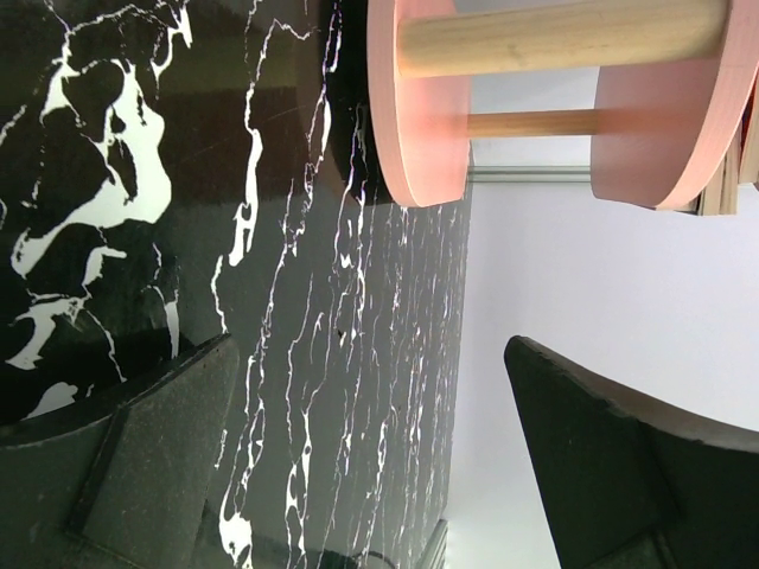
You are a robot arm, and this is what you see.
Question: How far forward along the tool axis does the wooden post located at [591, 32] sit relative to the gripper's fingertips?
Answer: About 5.9 inches

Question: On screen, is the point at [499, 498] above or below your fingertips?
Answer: Below

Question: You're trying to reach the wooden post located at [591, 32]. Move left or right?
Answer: Right

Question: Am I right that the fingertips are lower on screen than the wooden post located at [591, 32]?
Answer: Yes

